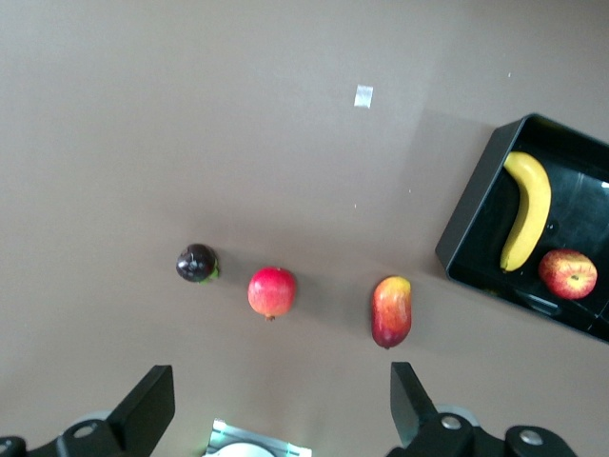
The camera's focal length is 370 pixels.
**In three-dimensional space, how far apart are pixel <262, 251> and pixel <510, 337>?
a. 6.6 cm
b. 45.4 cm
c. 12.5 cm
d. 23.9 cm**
b.

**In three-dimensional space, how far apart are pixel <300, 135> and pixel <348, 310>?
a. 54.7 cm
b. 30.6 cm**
b.

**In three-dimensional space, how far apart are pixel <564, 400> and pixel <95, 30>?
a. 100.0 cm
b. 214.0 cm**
a.

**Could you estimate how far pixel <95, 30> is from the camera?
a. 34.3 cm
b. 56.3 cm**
b.

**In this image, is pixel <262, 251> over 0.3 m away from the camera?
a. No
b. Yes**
b.

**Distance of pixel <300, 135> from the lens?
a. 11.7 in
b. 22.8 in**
b.

